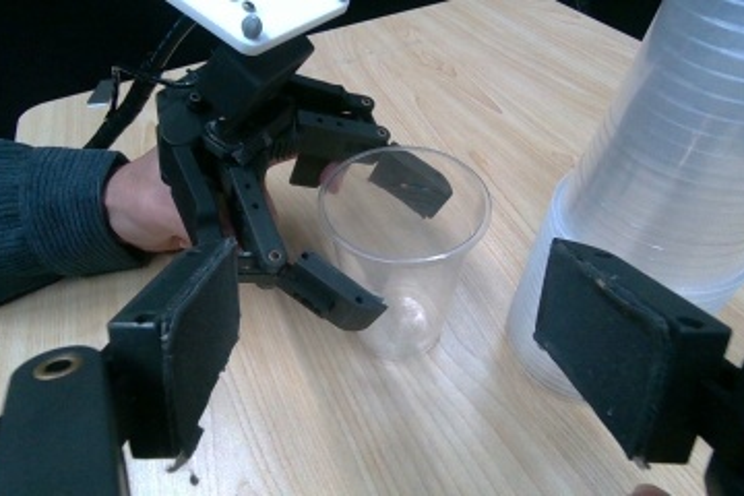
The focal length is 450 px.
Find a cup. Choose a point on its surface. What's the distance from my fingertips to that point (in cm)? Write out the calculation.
Where the fingertips would meet: pixel (379, 273), depth ≈ 11.2 cm
Cup: pixel (414, 218), depth ≈ 22.3 cm
Ahead = object depth − fingertip depth = 22.3 − 11.2 = 11.1 cm
Right of the fingertips ≈ 2.6 cm
Down from the fingertips ≈ -2.1 cm
Total distance = √(ahead² + right² + down²) = √(11.1² + 2.6² + (-2.1)²) = 11.6 cm
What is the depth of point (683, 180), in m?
0.13
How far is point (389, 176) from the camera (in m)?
0.21
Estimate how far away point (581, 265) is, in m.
0.09
